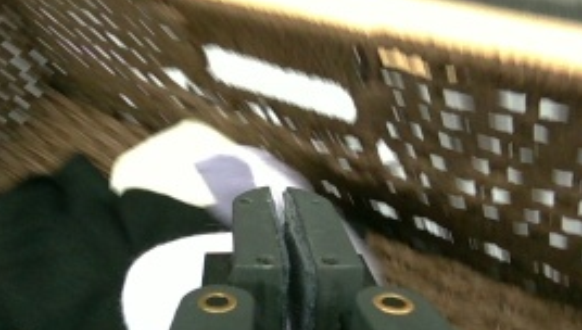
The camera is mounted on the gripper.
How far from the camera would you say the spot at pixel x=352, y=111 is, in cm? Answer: Its depth is about 20.3 cm.
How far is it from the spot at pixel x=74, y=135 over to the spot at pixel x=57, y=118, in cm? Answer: Straight line: 2.3 cm.
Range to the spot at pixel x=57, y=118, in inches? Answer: Roughly 12.2 in.
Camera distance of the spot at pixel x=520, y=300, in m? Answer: 0.221 m, roughly.
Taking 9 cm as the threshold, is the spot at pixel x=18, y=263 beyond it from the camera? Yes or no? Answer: yes
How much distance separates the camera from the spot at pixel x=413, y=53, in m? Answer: It's 0.171 m away.
